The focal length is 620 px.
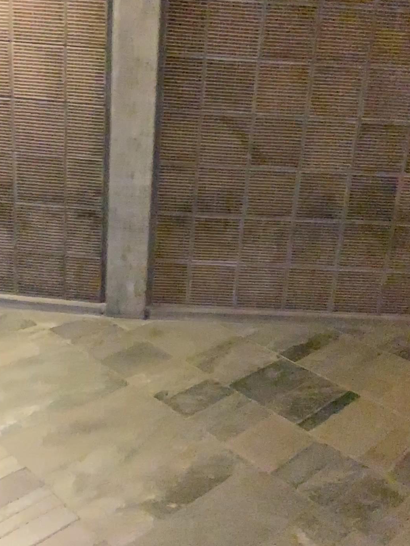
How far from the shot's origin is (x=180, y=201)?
3.06 meters

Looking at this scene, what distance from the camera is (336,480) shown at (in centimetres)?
217

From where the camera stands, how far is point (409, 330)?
331 cm

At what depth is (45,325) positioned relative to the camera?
10.1 ft

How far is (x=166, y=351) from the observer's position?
2934 mm

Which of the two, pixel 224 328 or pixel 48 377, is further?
pixel 224 328

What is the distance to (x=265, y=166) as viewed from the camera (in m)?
3.01

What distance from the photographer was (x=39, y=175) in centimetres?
301

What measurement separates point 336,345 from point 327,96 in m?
1.21

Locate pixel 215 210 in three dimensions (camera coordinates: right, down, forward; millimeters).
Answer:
(54, -309, 3082)

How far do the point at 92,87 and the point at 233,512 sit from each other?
6.33ft

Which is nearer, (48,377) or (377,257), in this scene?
(48,377)

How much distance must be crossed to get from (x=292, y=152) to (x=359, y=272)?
739 mm

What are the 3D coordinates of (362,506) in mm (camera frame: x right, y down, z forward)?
(505, 748, 2065)

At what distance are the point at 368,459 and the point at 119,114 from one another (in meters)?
1.81

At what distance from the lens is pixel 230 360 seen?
2.91 metres

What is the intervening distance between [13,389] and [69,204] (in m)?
0.97

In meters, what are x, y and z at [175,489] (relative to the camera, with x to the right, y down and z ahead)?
(-0.10, 0.70, 2.06)

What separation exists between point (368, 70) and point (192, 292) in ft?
4.55

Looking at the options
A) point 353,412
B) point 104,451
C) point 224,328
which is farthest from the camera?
point 224,328

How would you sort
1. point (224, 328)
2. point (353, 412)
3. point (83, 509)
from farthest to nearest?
point (224, 328) → point (353, 412) → point (83, 509)

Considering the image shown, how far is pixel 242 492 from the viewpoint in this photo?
2081 mm
